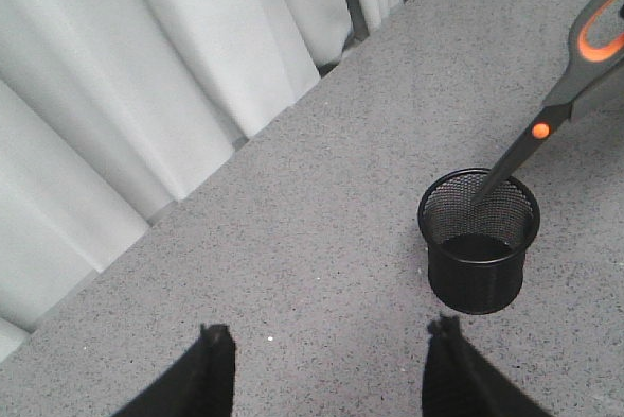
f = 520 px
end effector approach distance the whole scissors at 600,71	20.5 cm
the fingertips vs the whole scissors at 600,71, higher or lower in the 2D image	lower
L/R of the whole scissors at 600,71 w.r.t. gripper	right
